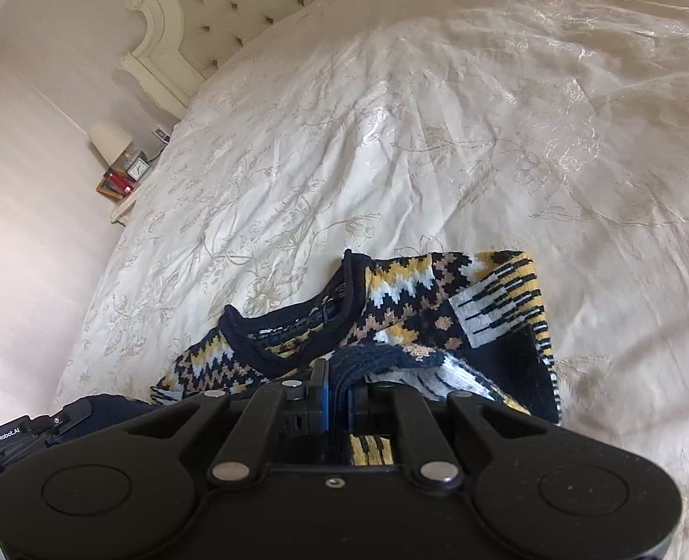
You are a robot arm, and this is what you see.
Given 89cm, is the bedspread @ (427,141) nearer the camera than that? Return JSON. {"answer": true}
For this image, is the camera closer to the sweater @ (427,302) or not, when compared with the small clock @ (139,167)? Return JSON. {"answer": true}
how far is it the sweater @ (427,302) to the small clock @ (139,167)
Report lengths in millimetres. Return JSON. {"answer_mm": 1793}
